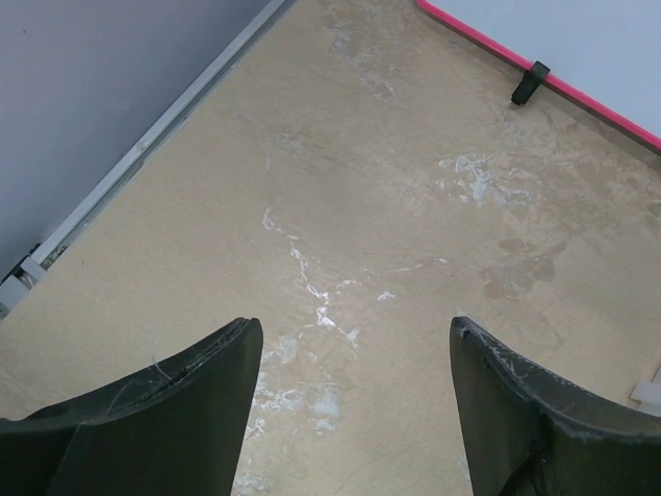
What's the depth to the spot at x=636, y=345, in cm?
30.8 cm.
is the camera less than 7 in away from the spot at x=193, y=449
Yes.
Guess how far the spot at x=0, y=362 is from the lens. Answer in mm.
354 mm.
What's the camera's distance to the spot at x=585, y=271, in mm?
323 mm.
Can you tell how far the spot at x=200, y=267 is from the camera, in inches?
13.9 in.
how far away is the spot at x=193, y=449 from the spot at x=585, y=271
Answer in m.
0.320 m.
